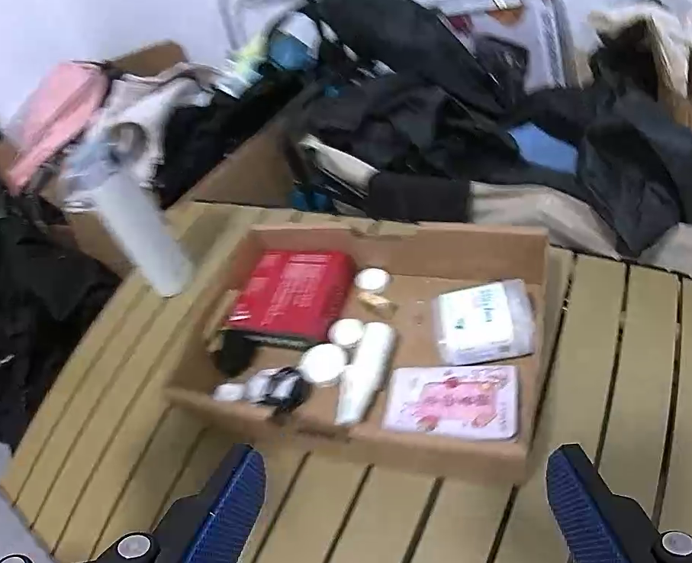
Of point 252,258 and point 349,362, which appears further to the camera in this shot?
point 252,258

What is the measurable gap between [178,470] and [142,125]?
542 millimetres

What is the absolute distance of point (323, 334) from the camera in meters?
0.448

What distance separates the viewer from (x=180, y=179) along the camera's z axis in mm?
752

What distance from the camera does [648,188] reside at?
15.88 inches

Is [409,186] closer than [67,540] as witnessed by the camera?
No

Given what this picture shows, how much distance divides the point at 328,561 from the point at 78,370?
43.4cm

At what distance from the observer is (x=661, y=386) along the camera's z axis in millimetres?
330

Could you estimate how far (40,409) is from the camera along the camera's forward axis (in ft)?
1.759

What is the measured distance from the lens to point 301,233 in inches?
19.42

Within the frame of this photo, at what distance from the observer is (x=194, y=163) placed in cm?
75.4

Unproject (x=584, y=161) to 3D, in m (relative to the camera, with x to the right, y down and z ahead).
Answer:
(0.245, -0.131, 0.437)

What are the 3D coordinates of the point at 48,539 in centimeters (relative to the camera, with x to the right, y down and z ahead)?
(-35.3, 27.7, 39.7)

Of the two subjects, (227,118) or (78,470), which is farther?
(227,118)

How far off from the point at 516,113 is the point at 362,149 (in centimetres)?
26.1

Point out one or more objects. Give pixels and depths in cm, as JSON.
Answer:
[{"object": "wipes pack", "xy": [484, 318], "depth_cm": 37.5}, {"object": "tall white flask", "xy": [140, 236], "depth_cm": 52.7}, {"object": "shallow cardboard box", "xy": [354, 438], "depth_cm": 32.3}, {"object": "white bottle", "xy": [369, 370], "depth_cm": 40.2}, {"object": "red box", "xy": [293, 291], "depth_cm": 47.2}, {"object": "pink pack", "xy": [453, 402], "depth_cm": 35.8}]

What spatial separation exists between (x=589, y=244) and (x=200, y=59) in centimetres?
118.3

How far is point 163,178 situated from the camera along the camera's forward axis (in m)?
0.749
